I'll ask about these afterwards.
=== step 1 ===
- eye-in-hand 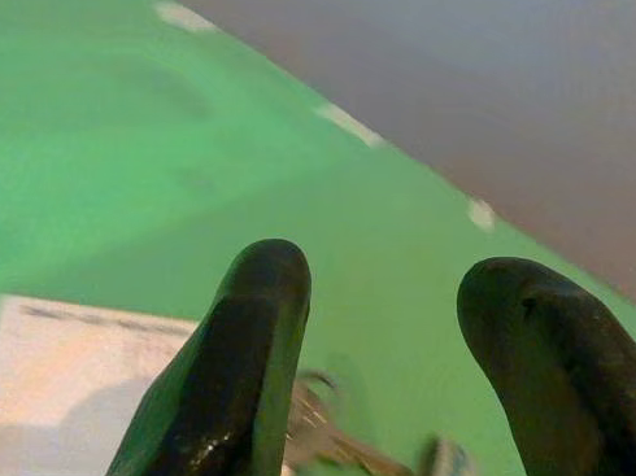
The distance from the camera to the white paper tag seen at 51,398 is 5.0 inches.
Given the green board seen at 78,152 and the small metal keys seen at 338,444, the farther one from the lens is the green board.
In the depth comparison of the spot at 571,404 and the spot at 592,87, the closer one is the spot at 571,404.
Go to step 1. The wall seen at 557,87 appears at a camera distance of 18.3 inches.
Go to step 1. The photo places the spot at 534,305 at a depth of 2.9 inches.
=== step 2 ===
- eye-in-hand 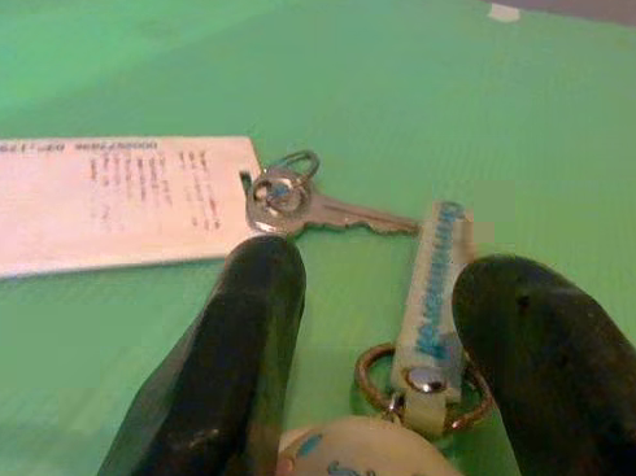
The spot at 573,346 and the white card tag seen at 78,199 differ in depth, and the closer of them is the spot at 573,346.
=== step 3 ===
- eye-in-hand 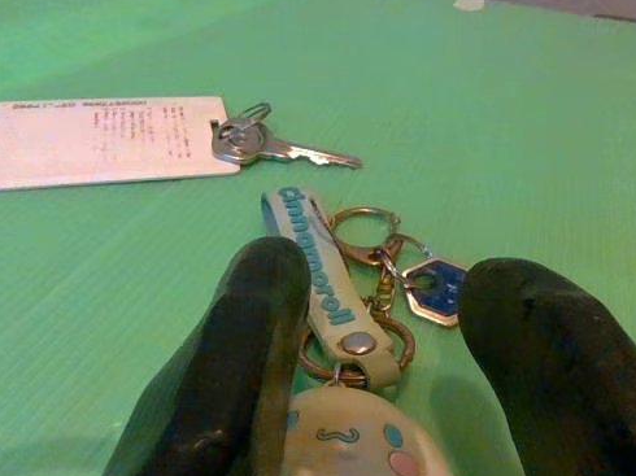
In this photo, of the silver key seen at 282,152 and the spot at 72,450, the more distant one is the silver key seen at 282,152.
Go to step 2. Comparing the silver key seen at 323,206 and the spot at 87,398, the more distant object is the silver key seen at 323,206.
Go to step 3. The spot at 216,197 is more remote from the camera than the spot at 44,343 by 1.6 inches.
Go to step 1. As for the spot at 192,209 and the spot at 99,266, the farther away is the spot at 192,209.
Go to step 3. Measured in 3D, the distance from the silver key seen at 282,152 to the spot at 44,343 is 3.5 inches.
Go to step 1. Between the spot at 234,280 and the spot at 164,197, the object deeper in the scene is the spot at 164,197.
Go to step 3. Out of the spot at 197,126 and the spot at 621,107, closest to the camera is the spot at 197,126.
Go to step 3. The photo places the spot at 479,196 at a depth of 6.3 inches.
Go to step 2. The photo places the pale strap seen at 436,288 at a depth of 4.5 inches.
